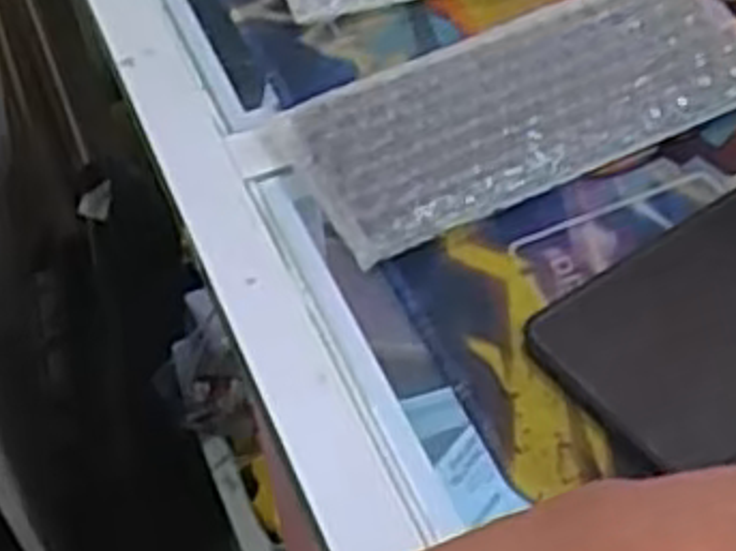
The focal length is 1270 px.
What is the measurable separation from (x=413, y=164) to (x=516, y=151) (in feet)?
0.118

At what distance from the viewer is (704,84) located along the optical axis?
446mm

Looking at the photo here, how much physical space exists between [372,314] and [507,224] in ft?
0.181

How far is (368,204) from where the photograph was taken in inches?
16.76

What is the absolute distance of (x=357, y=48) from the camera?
49.9cm

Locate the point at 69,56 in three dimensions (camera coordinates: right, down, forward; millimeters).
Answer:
(-312, -229, 1343)

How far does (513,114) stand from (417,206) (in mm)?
52

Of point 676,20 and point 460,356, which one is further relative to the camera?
point 676,20

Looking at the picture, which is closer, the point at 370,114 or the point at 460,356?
the point at 460,356

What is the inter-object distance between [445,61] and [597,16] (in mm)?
62

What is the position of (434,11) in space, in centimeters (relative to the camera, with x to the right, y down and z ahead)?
(2.6, -10.4, 50.4)

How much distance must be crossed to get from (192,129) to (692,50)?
18.5cm

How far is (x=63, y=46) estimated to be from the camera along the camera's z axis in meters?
1.332

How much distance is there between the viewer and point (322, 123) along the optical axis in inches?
18.01

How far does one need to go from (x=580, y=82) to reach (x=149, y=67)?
174 millimetres

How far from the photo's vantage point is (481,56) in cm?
46.9

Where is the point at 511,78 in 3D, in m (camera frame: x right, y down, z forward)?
(0.051, -0.070, 0.457)

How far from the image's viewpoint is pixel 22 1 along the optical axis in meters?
1.335

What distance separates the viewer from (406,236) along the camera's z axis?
0.420 m

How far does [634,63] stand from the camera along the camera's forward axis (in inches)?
17.89
